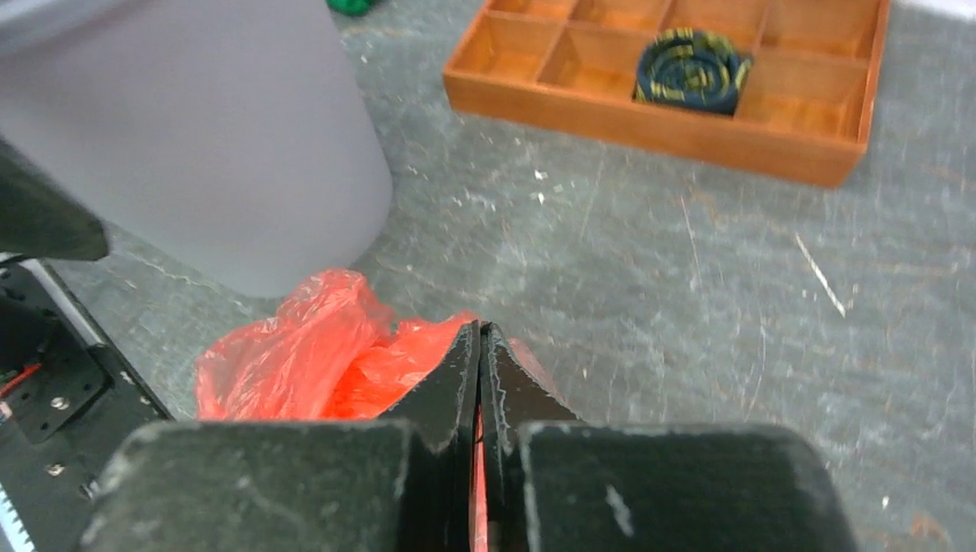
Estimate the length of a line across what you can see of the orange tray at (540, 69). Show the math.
True span ≈ 34.7 cm
Edge pixels: (448, 93), (875, 93)
Apparent span = 875 − 448 = 427 px
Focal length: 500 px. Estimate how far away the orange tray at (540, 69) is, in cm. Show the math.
Distance = focal length × true span ÷ apparent span = 500 × 34.7 ÷ 427 = 40.6 cm
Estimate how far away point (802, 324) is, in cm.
34.9
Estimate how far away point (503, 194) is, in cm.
44.0
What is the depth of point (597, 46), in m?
0.469
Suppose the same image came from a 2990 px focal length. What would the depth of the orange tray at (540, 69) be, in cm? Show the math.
Distance = focal length × true span ÷ apparent span = 2990 × 34.7 ÷ 427 = 243.0 cm
